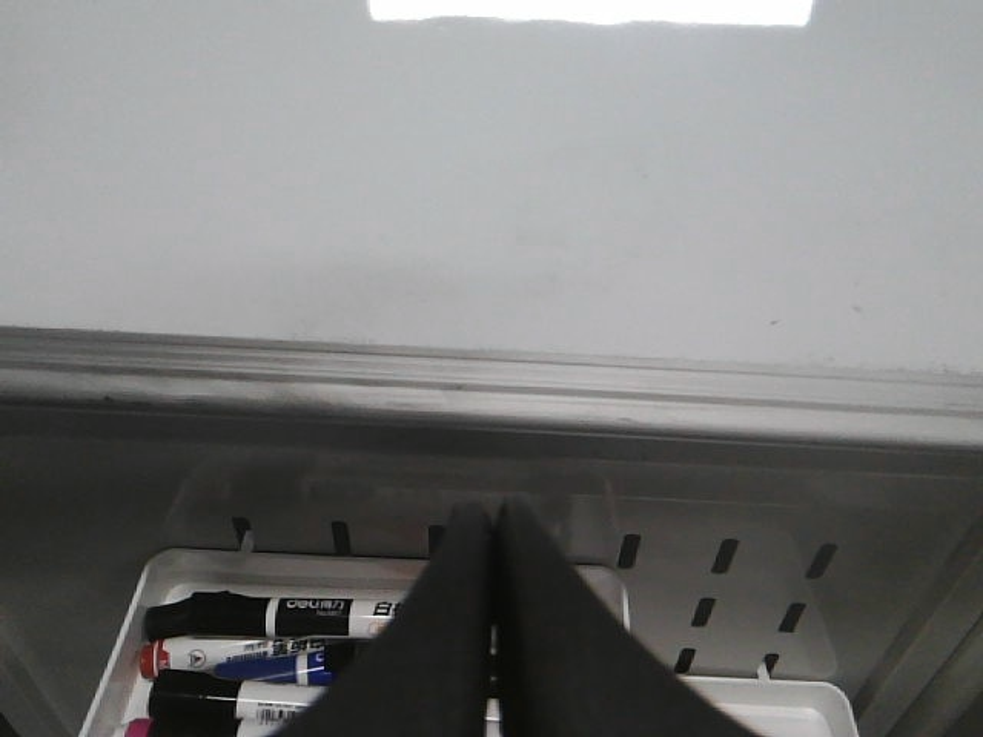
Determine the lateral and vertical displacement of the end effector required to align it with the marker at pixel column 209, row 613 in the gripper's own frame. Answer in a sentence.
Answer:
Aligning the claw with the marker at pixel column 209, row 613 in the gripper's frame takes 0.114 metres left and 0.134 metres down.
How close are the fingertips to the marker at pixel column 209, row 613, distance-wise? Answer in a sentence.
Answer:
Distance from the claw tips to the marker at pixel column 209, row 613 is estimated at 0.233 metres.
